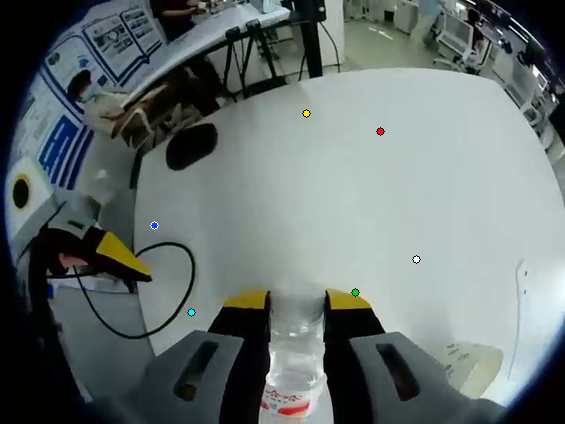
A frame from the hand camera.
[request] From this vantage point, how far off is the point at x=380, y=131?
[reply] 22.1 centimeters.
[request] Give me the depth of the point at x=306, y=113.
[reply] 25.1 centimeters.
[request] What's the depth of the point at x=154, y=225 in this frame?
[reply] 22.8 centimeters.
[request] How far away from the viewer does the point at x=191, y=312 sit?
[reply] 17.6 centimeters.
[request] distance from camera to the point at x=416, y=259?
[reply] 16.1 centimeters.
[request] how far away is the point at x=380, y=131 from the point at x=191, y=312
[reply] 33.8 centimeters.
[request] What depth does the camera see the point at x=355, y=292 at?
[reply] 16.2 centimeters.
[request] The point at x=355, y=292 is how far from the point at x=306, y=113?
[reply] 24.0 centimeters.
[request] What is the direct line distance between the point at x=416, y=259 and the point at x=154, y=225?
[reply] 34.8 centimeters.
